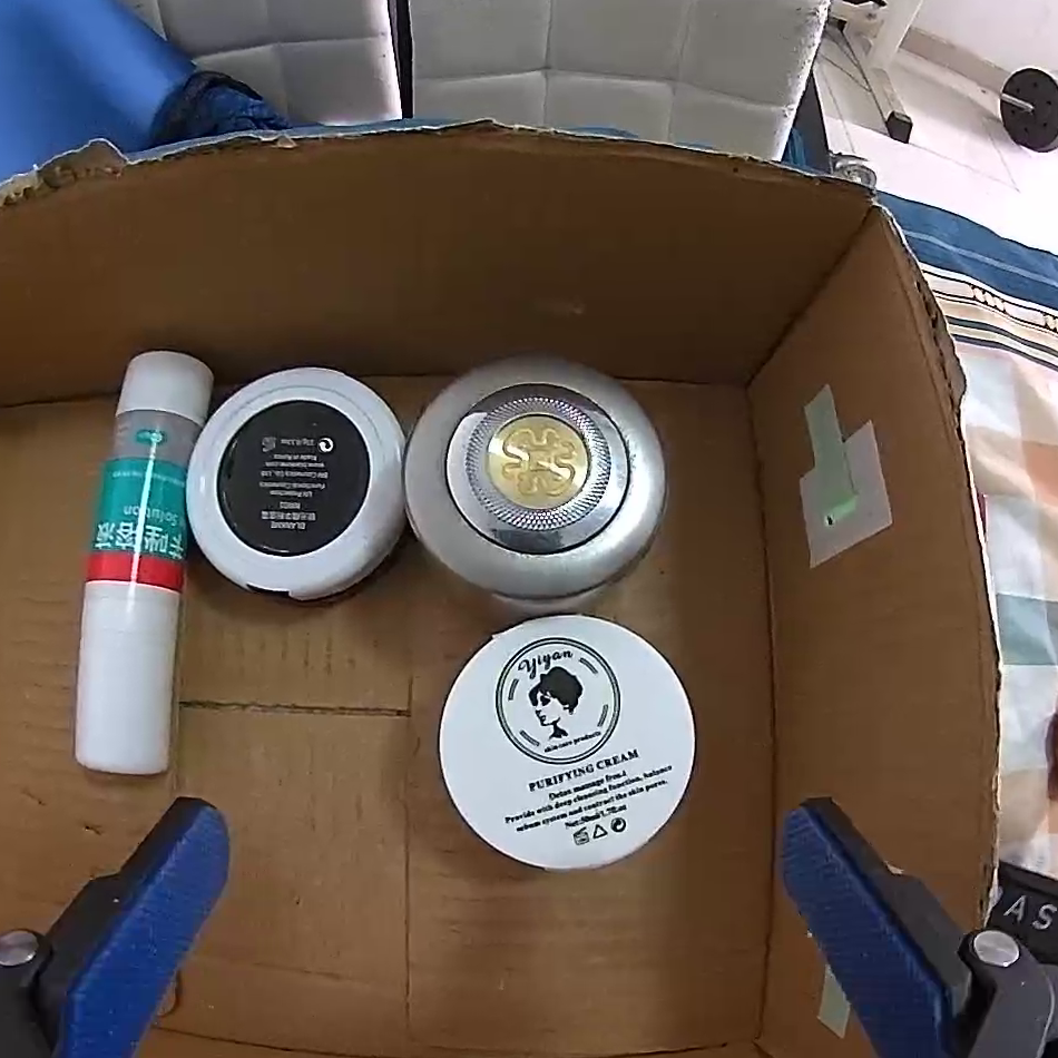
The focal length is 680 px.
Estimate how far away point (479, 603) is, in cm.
18.5
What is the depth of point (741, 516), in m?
0.224
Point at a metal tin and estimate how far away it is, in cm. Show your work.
Location: (536, 461)
Edge pixels: (419, 422), (653, 535)
Span in the image = √((653 - 419)² + (535 - 422)²) = 260 px
Physical span ≈ 6.8 cm
Distance from the camera = focal length × physical span / span in the image = 680 × 6.8 / 260 = 17.8 cm
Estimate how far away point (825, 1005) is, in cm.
15.8
